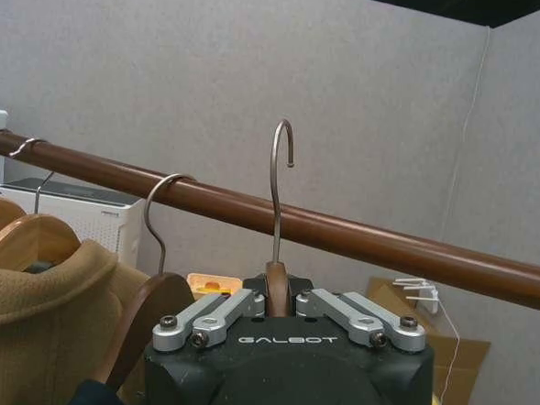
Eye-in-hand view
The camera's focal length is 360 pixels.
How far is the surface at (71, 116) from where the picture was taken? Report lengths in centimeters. The surface at (71, 116) sits about 172.7cm away.
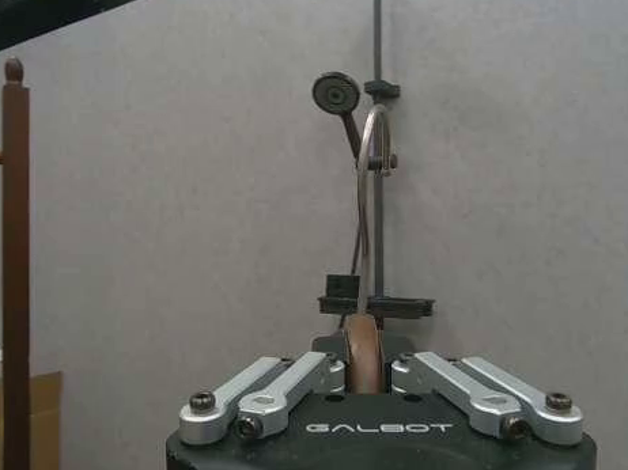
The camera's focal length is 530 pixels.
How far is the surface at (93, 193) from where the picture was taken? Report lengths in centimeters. The surface at (93, 193) sits about 206.0cm away.
